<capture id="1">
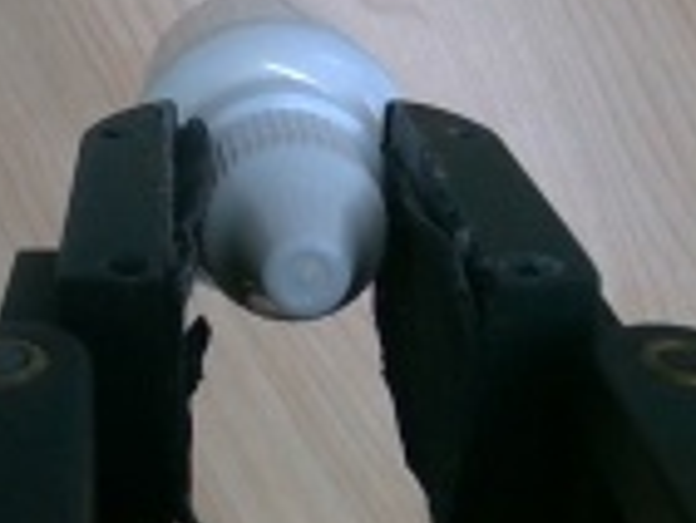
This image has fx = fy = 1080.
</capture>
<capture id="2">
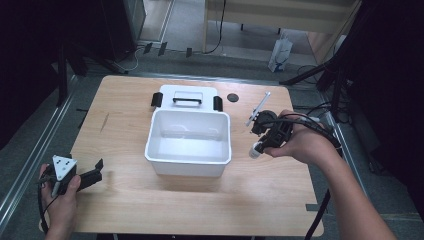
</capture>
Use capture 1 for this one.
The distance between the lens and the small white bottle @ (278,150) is 0.101 m.
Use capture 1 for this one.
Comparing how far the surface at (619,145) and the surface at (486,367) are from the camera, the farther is the surface at (619,145).
